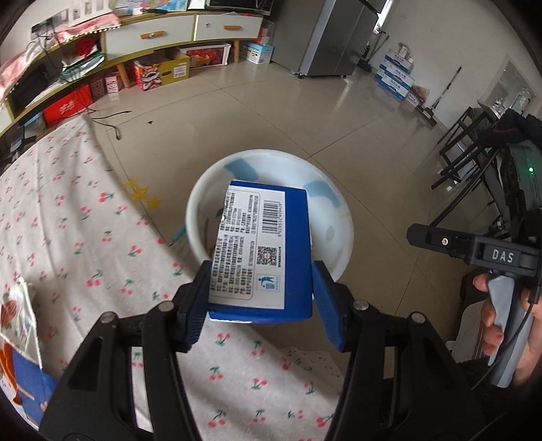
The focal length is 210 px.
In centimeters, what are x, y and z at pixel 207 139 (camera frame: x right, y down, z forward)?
(-19.2, -25.9, 68.2)

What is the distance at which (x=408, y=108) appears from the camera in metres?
1.844

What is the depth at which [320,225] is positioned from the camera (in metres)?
0.285

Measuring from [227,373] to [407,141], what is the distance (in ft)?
5.443

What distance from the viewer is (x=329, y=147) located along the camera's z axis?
826mm

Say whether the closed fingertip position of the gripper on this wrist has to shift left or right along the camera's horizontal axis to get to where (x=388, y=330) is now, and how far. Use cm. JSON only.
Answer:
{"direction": "right", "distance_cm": 4.9}

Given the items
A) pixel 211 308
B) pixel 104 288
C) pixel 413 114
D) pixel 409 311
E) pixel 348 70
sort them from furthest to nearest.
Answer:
pixel 413 114, pixel 348 70, pixel 409 311, pixel 104 288, pixel 211 308

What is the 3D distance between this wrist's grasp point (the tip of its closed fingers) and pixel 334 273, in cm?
10.3

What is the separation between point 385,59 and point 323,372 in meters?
3.367

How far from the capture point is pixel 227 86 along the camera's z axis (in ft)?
3.042

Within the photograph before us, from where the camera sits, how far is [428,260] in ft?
2.129

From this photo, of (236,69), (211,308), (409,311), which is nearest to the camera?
(211,308)

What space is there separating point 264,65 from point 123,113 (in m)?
1.026

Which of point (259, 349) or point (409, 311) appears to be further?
point (409, 311)

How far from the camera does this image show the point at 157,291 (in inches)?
5.66

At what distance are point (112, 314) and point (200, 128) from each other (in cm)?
75.5

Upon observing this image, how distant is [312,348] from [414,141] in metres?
1.616

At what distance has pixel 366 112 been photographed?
1.200m

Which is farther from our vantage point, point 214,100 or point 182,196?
point 214,100

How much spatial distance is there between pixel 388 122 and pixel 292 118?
918 millimetres

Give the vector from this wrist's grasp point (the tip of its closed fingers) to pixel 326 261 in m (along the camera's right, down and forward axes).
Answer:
(0.079, 0.024, 0.112)

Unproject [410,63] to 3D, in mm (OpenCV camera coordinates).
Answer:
(1992, -2008, 1690)

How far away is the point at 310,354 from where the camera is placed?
280 mm

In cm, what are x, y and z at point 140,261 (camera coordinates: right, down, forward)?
(-10.3, 4.0, 15.2)

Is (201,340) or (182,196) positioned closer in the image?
(201,340)

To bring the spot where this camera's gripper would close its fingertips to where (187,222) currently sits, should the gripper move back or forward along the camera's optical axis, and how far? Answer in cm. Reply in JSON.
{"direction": "forward", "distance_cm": 6.1}

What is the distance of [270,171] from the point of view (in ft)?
0.924
